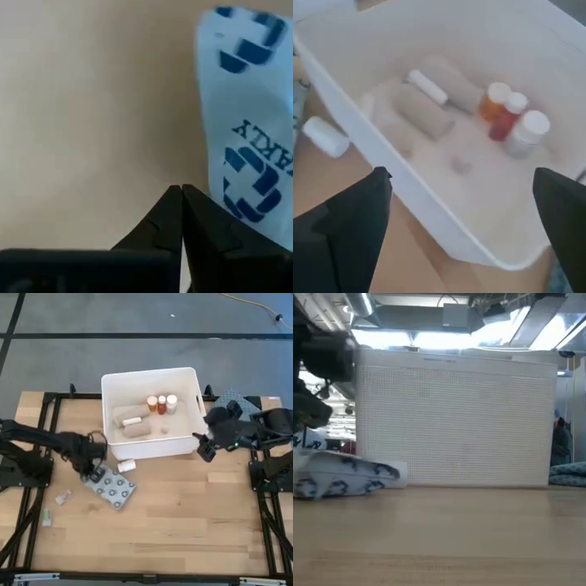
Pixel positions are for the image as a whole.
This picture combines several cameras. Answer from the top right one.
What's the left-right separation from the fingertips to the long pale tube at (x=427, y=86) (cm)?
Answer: 2.5 centimeters to the left
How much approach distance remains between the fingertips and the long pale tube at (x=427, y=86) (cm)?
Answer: 40.2 centimeters
